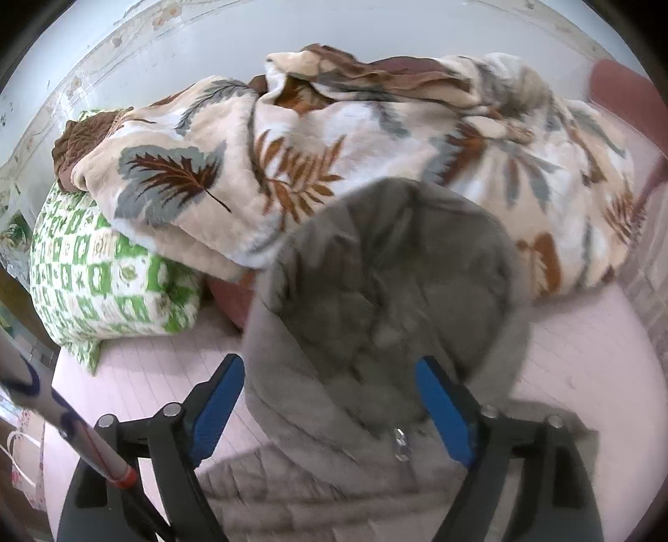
Estimate the distance from the camera to the spot at pixel (154, 232). (Unit: centimeters) A rough figure will do.
Answer:
21 cm
Estimate the distance from the camera to the leaf-print blanket seen at (334, 146). (Unit: centimeters) A rough figure will do.
Answer:
27 cm
Estimate the distance from the camera to the spot at pixel (189, 350). (Unit: centimeters) A rough figure will do.
Answer:
35 cm
Estimate the distance from the camera to the hood seen at (392, 284). (Unit: centimeters) A rough figure will do.
Answer:
23 cm
